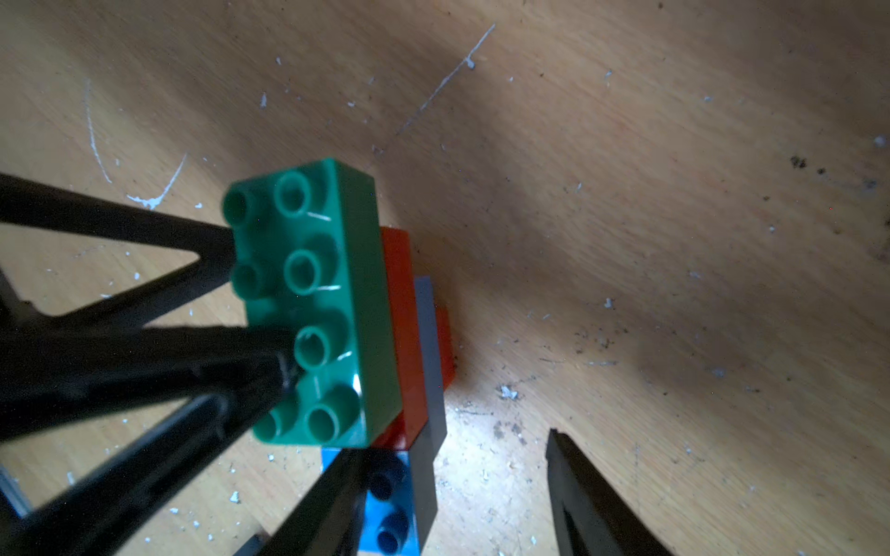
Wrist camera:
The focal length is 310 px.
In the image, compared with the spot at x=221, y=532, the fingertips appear higher.
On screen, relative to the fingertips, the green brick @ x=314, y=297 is higher.
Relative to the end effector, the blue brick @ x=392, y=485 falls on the left.
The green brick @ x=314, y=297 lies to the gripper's left.
